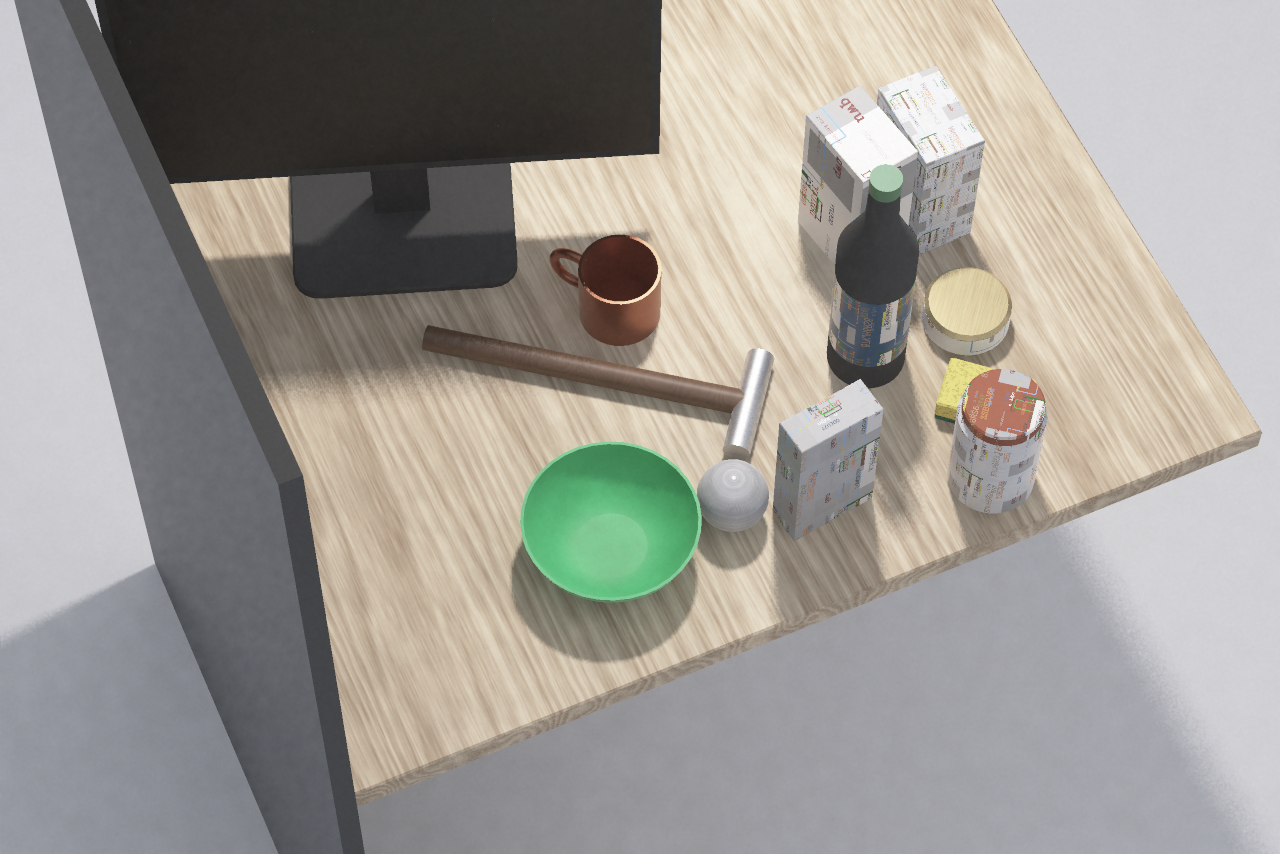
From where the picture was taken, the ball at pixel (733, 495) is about 10.4 ft away.
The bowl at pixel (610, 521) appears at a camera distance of 10.5 ft.
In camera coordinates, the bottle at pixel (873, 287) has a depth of 10.3 ft.
